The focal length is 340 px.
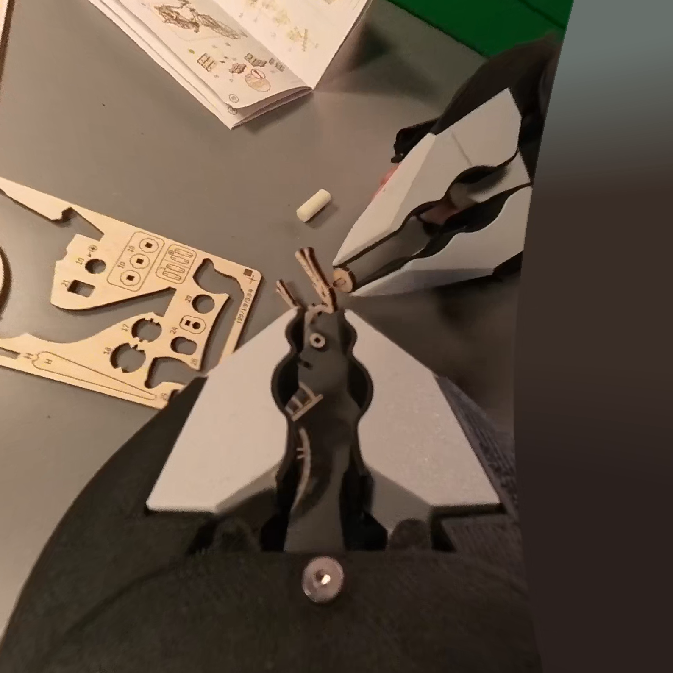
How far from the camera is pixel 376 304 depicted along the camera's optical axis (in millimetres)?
221

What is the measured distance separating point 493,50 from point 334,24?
21.8 centimetres

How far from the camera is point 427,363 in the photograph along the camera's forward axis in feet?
0.705

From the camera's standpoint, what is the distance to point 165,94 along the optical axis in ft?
0.771

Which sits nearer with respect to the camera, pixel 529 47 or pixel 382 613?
pixel 382 613

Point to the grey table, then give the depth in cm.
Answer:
(140, 160), 20.9 cm

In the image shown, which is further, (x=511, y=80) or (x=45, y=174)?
(x=45, y=174)

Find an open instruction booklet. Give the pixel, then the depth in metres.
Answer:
(227, 28), 0.268 metres

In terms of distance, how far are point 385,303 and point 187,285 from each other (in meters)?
0.119

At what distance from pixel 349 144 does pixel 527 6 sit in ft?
0.829

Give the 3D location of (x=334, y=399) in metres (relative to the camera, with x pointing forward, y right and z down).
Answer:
(0.187, -0.002, 0.036)

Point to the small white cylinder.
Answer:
(312, 204)

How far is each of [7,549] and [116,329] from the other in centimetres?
9.5

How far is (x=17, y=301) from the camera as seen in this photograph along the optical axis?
0.158 metres

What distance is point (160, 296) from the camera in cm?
18.1

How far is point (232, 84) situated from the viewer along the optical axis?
0.239 meters

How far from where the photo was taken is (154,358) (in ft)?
0.542

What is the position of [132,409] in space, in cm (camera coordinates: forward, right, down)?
(15.5, -9.5, 3.4)

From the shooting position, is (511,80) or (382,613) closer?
(382,613)

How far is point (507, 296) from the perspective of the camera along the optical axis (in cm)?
25.9
